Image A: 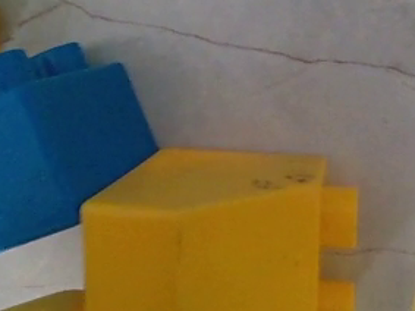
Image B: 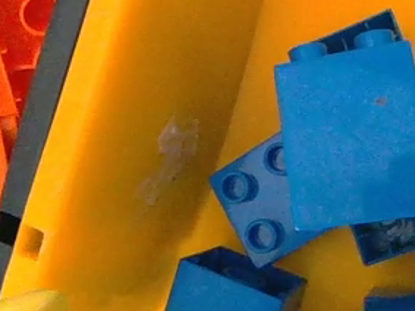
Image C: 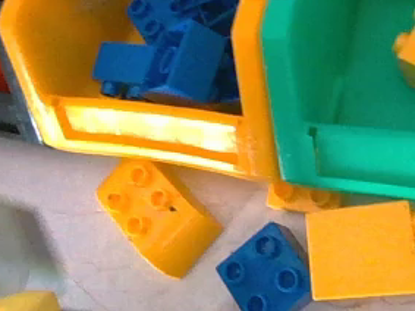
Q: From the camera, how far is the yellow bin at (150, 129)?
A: 24.5 centimetres
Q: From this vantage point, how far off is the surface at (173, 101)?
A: 24.9 centimetres
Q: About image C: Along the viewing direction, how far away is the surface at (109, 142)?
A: 25.7 centimetres
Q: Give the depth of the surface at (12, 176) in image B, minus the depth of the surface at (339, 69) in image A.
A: 4.7 centimetres
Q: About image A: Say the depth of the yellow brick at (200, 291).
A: 7.3 centimetres
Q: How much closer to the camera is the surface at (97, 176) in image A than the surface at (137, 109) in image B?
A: 5.6 centimetres
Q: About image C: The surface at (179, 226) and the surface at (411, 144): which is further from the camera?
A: The surface at (179, 226)
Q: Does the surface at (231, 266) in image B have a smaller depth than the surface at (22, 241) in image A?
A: Nope
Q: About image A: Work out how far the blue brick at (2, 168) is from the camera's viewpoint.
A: 7.9 centimetres
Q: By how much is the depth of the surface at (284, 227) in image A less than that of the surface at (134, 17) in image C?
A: 20.7 centimetres
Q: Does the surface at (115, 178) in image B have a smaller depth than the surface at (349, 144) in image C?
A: Yep
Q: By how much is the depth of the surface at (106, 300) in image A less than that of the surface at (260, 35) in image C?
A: 11.5 centimetres
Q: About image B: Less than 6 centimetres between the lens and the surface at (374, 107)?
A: Nope
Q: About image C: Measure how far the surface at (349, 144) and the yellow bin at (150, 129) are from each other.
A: 8.6 centimetres
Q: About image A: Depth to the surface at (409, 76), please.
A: 8.9 centimetres
